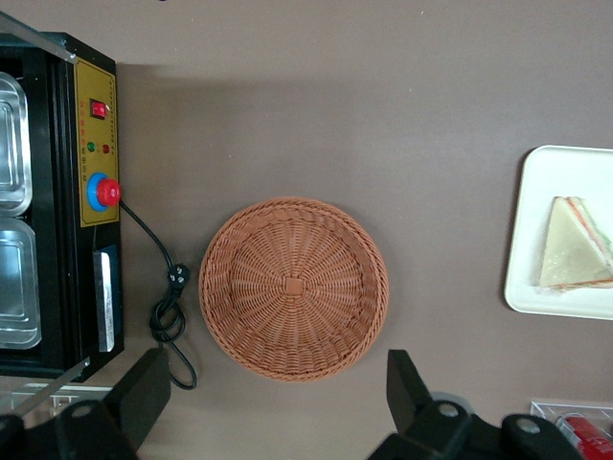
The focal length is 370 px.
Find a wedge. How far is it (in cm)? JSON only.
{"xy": [574, 246], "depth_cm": 58.3}
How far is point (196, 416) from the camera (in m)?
0.675
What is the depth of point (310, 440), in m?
0.666
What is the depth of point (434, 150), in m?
0.581
